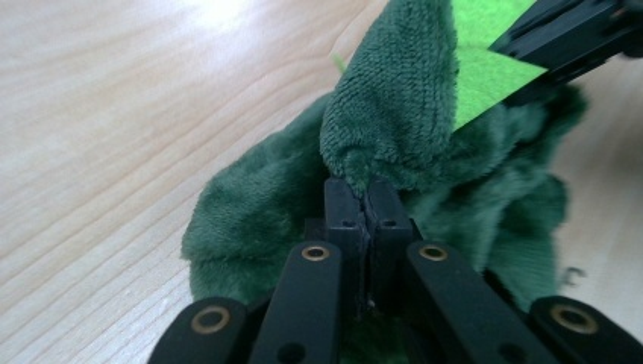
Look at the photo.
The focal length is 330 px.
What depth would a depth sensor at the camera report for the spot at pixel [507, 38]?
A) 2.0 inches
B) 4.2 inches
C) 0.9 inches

B

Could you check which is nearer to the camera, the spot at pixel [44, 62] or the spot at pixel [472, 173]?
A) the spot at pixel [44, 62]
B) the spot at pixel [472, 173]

B

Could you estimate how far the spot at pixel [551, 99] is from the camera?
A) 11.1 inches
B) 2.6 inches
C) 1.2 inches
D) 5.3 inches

D

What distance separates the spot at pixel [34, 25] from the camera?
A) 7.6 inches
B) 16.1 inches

A

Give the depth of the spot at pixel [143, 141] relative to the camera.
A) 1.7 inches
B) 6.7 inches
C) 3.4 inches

B

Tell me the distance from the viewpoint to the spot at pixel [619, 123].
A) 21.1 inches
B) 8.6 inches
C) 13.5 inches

B

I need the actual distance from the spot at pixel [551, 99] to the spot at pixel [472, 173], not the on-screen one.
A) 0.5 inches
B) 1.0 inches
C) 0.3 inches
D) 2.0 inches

D

